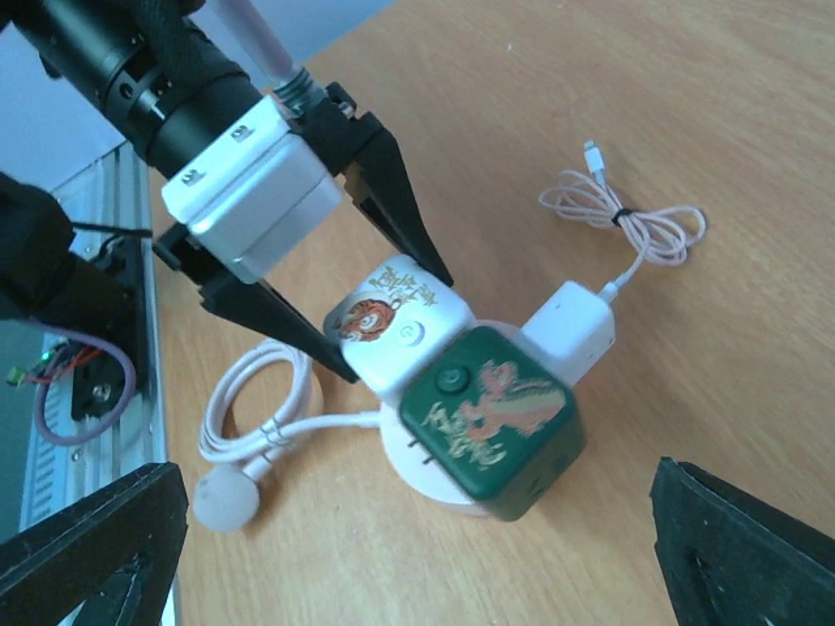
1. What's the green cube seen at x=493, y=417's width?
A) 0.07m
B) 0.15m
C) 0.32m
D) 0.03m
A) 0.07m
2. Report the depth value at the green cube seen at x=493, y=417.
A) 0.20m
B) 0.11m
A) 0.20m
